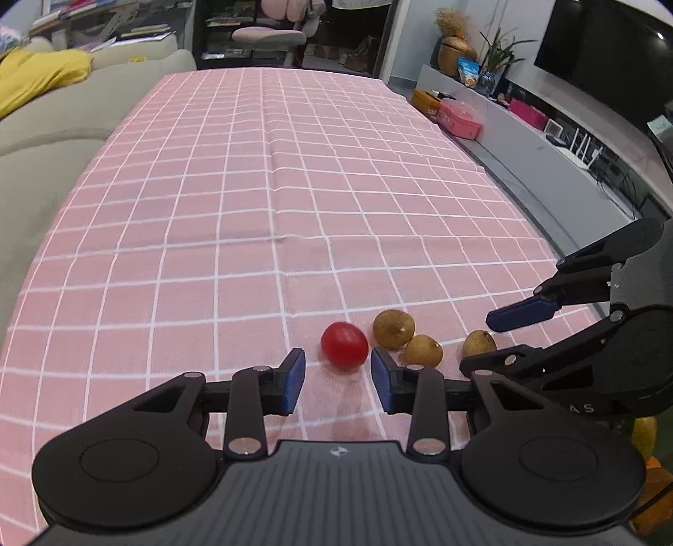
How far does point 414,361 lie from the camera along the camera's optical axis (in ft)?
0.648

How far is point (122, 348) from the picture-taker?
17.3 centimetres

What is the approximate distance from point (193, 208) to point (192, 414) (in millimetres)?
250

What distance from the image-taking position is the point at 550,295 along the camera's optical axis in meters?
0.161

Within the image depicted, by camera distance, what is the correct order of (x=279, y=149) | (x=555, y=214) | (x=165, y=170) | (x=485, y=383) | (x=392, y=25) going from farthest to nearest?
(x=392, y=25), (x=555, y=214), (x=279, y=149), (x=165, y=170), (x=485, y=383)

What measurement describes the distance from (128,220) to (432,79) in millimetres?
2637

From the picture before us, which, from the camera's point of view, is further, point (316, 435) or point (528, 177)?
point (528, 177)

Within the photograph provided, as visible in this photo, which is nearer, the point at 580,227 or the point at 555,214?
the point at 580,227

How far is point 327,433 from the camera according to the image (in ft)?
0.552

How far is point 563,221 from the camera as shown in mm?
1275

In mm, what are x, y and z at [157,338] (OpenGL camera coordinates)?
(-123, -40, -184)

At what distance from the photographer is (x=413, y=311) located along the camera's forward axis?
0.790 feet

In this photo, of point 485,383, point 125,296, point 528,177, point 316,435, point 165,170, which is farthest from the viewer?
point 528,177

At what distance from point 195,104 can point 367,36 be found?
130.74 inches

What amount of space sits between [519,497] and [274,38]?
213.7 cm

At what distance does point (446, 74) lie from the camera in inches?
77.73

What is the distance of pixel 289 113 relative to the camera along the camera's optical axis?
47.3 cm

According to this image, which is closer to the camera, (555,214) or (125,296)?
(125,296)

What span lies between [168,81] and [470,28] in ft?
8.021

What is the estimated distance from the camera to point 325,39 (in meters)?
2.876

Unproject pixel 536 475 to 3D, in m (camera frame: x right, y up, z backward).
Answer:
(0.038, -0.037, -0.042)

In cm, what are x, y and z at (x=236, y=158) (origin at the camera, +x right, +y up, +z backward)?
(-12.5, 14.8, -34.6)

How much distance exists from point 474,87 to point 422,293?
222.1cm
